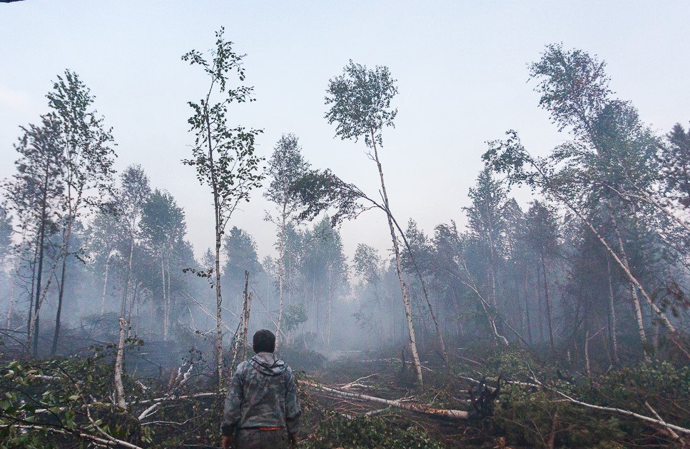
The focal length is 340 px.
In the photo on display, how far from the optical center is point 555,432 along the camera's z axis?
6547 mm

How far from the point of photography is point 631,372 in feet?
31.3

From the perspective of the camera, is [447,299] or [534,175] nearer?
[534,175]

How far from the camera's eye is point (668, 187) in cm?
1682

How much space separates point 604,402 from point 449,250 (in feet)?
74.8

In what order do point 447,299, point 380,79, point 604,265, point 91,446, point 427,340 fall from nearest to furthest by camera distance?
1. point 91,446
2. point 380,79
3. point 604,265
4. point 427,340
5. point 447,299

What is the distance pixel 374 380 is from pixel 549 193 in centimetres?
1221

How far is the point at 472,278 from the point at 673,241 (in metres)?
10.9

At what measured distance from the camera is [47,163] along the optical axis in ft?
46.7

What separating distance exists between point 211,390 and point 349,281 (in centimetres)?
7162

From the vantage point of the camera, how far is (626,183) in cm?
1654

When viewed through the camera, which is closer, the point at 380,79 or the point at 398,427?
the point at 398,427

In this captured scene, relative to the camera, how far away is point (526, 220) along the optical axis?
28425mm

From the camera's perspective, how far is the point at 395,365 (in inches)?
762

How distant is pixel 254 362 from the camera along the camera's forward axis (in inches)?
172

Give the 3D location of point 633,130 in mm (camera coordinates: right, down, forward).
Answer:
(15723, -5113, 20980)

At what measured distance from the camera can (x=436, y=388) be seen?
12.4 metres

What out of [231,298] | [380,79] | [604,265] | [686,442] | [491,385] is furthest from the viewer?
[231,298]

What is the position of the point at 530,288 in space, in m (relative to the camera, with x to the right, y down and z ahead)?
(20.75, 7.52, 40.83)

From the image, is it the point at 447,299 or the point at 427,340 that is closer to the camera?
the point at 427,340

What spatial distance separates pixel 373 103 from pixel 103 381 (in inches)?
615

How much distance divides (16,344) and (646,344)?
29.6 meters

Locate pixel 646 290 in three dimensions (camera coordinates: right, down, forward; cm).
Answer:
(1855, 426, 2311)
